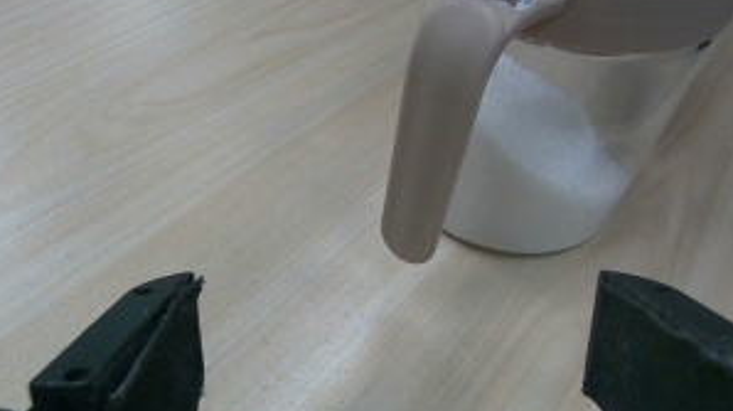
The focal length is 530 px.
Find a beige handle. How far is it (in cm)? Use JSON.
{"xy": [471, 23], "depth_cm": 10.6}
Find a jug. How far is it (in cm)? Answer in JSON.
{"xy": [569, 43], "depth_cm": 11.9}
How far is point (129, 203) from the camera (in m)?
0.192
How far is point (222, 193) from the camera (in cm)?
19.7
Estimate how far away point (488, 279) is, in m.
0.177
